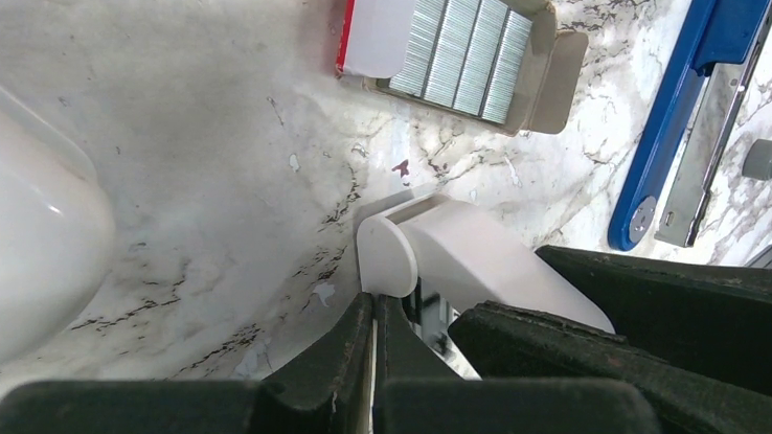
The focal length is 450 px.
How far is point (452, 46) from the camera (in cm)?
13.3
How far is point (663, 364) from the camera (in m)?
0.081
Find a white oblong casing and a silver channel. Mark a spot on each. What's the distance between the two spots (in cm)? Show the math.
White oblong casing: pixel (32, 229), depth: about 5.1 cm
Silver channel: pixel (731, 76), depth: about 22.1 cm
Gap across the image: about 22.1 cm
Depth gap = 22.1 - 5.1 = 17.0 cm
Distance = sqrt(gap across the image^2 + depth gap^2) = sqrt(22.1^2 + 17.0^2) = 27.9 cm
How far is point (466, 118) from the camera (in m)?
0.154
